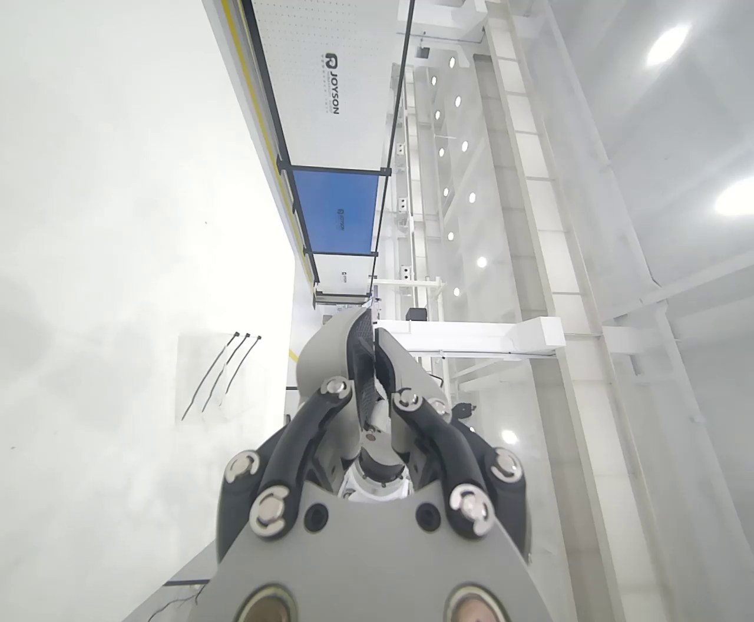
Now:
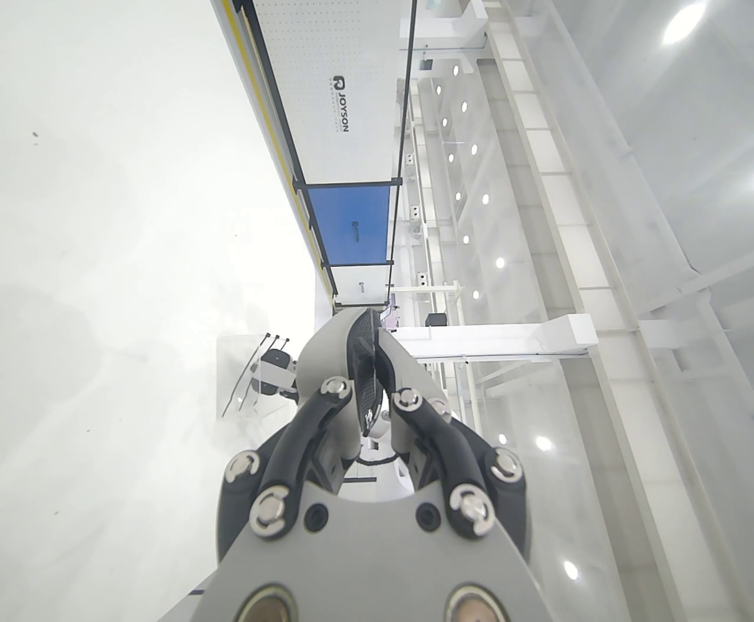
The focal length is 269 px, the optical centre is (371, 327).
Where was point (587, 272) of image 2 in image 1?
[560, 277]
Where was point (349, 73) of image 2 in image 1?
[342, 52]
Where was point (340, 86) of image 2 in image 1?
[333, 64]
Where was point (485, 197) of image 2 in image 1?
[471, 196]
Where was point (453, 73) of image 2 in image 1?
[449, 65]
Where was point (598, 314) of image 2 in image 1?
[567, 318]
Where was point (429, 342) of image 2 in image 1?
[408, 336]
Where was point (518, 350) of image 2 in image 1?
[491, 348]
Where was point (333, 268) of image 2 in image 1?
[316, 256]
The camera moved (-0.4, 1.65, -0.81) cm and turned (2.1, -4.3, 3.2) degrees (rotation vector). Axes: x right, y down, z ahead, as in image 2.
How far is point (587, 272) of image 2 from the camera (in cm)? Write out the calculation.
Same point in image 1: (560, 277)
Lens distortion: small
With the camera's turn undone = (560, 277) rotated by (-2.1, 4.3, -3.2) degrees = (587, 273)
Shift in y = 273 - 272 = 1 px, too small to triangulate
Depth by eye ~ 278.8 cm
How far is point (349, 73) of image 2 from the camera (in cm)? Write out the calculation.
Same point in image 1: (342, 52)
Lens distortion: too large to triangulate
Depth by eye ~ 159.1 cm
